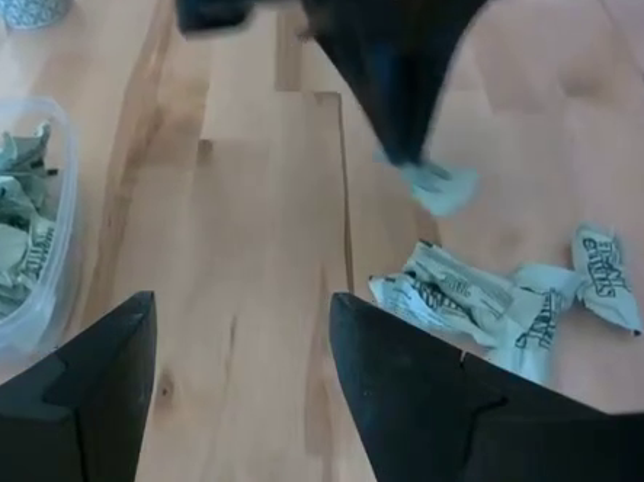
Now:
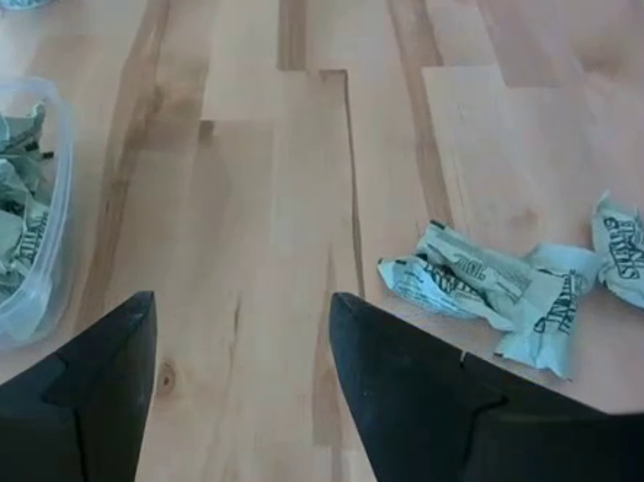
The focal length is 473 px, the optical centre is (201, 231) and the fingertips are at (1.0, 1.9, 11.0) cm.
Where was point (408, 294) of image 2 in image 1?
[397, 309]
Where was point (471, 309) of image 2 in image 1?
[456, 325]
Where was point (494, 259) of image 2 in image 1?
[479, 277]
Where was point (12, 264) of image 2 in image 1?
[18, 278]
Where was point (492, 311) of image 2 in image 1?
[476, 327]
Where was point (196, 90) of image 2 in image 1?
[197, 110]
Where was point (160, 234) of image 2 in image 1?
[160, 249]
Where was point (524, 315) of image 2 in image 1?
[506, 331]
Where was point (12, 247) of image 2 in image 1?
[18, 261]
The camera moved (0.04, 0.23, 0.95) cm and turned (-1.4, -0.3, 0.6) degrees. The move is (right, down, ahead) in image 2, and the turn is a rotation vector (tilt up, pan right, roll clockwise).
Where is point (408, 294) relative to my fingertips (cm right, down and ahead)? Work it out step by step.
In image 1: (397, 309)
Lens distortion: small
Without the rotation = (397, 309) rotated by (1.4, 0.3, -0.6) degrees = (400, 295)
Shift in x = 400 - 408 = -8 px, too small to triangulate
Estimated depth ≈ 20.2 cm
Right of the camera = (x - centre x) × depth / focal length = (408 - 201) × 20.2 / 473 = 8.8 cm
Down from the camera = (y - centre y) × depth / focal length = (294 - 231) × 20.2 / 473 = 2.7 cm
Offset = (right, down, depth) - fingertips = (8.8, 2.7, 20.2) - (1.0, 1.9, 11.0) = (7.8, 0.8, 9.2) cm
Between the fingers? no
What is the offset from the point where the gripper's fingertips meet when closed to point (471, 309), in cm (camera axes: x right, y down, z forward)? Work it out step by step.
In image 1: (456, 325)
Lens distortion: small, but the point shifts too little to triangulate reliably
Estimated depth ≈ 18.5 cm
Right of the camera = (x - centre x) × depth / focal length = (471 - 201) × 18.5 / 473 = 10.6 cm
Down from the camera = (y - centre y) × depth / focal length = (309 - 231) × 18.5 / 473 = 3.1 cm
Offset = (right, down, depth) - fingertips = (10.6, 3.1, 18.5) - (1.0, 1.9, 11.0) = (9.6, 1.2, 7.5) cm
Between the fingers? no
